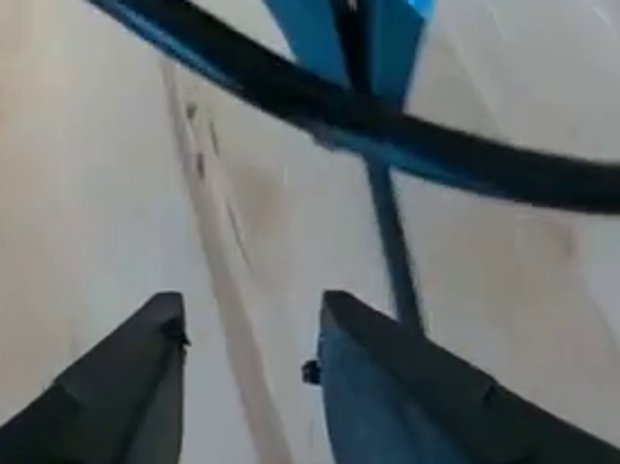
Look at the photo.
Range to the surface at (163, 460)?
0.080 m
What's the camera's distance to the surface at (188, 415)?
0.216 m
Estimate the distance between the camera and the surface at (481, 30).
0.238 m
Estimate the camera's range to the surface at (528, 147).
0.224 m
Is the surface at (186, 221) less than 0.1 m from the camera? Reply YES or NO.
NO
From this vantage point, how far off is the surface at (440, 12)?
0.242 m
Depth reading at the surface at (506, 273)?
0.214 m
